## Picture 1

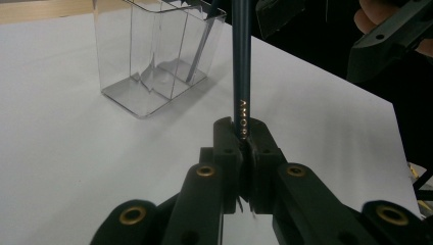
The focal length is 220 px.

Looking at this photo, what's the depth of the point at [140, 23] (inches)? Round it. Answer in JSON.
{"estimate_in": 6}

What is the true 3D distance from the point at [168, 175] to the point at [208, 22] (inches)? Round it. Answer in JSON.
{"estimate_in": 6}

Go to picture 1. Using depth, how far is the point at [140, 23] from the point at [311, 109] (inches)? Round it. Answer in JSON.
{"estimate_in": 10}

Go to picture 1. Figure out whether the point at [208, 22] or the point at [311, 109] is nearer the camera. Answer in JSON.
{"estimate": "point at [208, 22]"}

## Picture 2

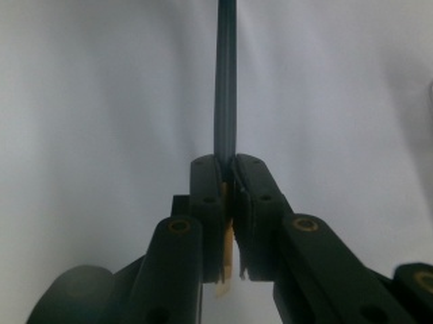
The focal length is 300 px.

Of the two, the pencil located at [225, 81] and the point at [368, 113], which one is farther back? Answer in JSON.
{"estimate": "point at [368, 113]"}

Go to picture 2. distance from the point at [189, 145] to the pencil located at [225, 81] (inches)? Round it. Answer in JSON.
{"estimate_in": 3}

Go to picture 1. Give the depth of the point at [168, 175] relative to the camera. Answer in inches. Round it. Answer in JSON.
{"estimate_in": 7}

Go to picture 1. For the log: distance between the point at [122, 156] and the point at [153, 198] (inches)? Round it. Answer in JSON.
{"estimate_in": 2}

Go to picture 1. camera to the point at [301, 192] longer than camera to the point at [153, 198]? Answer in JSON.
{"estimate": false}

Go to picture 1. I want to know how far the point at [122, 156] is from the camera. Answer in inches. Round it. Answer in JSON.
{"estimate_in": 7}

